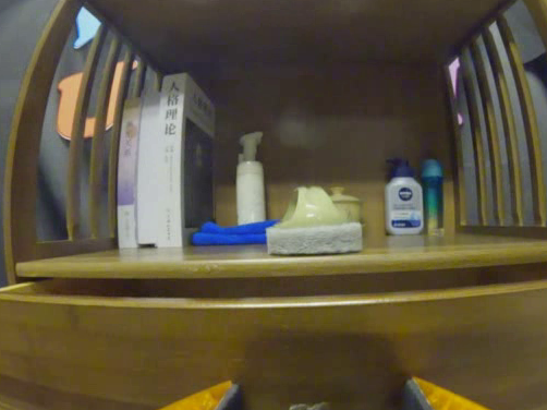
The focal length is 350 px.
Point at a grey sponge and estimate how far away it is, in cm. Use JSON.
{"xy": [337, 238], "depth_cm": 25.7}
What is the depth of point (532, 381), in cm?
15.4
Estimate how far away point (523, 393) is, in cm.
15.4
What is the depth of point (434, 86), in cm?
56.5
